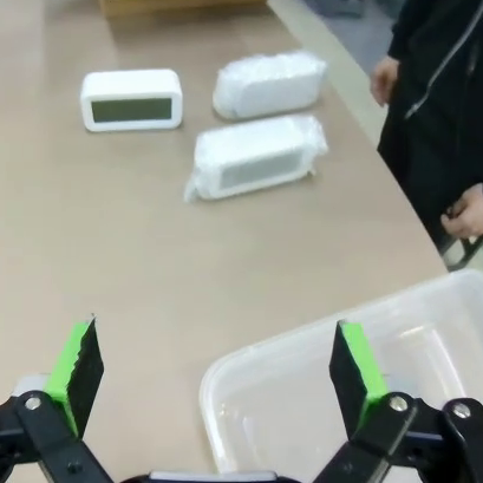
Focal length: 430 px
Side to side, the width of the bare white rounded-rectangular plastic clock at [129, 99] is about 3 in.
